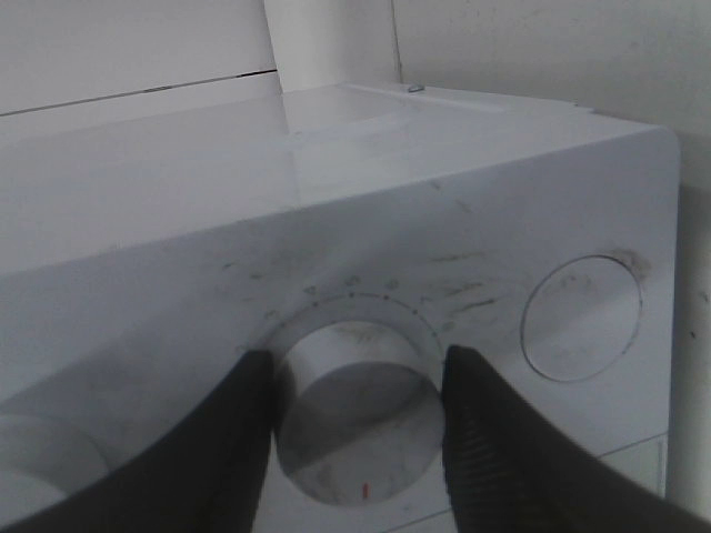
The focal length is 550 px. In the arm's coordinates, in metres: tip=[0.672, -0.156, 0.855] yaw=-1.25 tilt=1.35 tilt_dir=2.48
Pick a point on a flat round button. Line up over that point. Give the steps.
Flat round button: pixel (581, 319)
Going straight down, the gripper lands at: (355, 389)
Error right in the image ~ -0.008 m (as if seen from straight overhead; perspective puts the point's pixel right of the landing spot)
Error up in the image ~ -0.011 m (as if seen from straight overhead; perspective puts the point's pixel above the landing spot)
Image right, in the arm's axes = (cos(yaw), sin(yaw)) = (cos(-1.25), sin(-1.25)) = (0.315, -0.949)
Image up, in the arm's axes = (-sin(yaw), cos(yaw)) = (0.949, 0.315)
Move = error right * image right + error up * image up = -0.008 * (0.315, -0.949) + (-0.011) * (0.949, 0.315) = (-0.013, 0.004) m
Goal = tip + move = (0.672, -0.156) + (-0.013, 0.004) = (0.659, -0.152) m
Length of the move = sqrt((-0.013)**2 + 0.004**2) = 0.014 m
Lined up before moving (within 0.02 m)? 0.014 < 0.02, so yes
